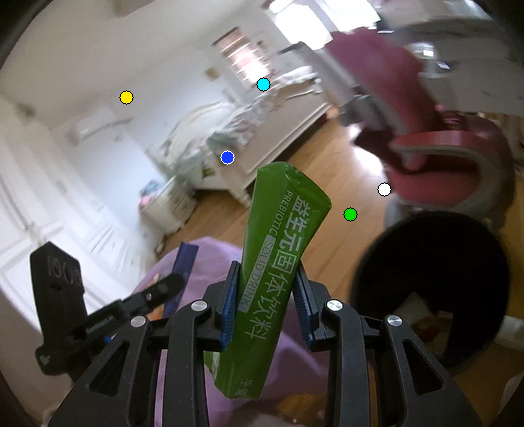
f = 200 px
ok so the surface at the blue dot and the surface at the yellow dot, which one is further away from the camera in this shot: the surface at the yellow dot
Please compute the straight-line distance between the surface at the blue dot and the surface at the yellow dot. about 289 cm
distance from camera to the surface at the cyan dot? about 355 cm
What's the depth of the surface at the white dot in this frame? about 64 cm
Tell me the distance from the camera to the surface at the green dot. about 104 cm
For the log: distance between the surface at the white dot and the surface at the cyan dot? about 397 cm
